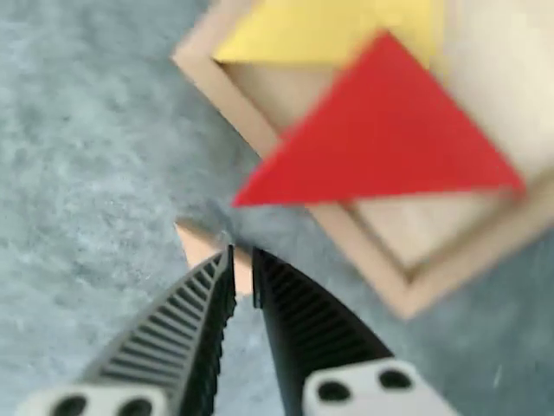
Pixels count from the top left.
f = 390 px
how much deeper in the frame is point (x=246, y=298) than the wooden tray at (x=208, y=78)
=> about 3.0 cm
Work out how far point (x=36, y=86) is from the camera's viewpoint.
=> about 14.9 cm
Could you check if point (x=3, y=72) is closer to the camera than 20 cm? Reply YES or NO.
=> YES
Less than 20 cm from the camera: is that where point (x=480, y=312) is? Reply YES or NO.
=> YES
Say the depth of point (x=486, y=159).
=> about 12.0 cm
Any idea how far the wooden tray at (x=208, y=78) is from point (x=246, y=298)?
=> about 8.6 cm
distance from point (x=3, y=72) to point (x=266, y=158)?
=> about 10.8 cm
How far off is point (x=36, y=86) from point (x=178, y=35)?
=> about 6.0 cm
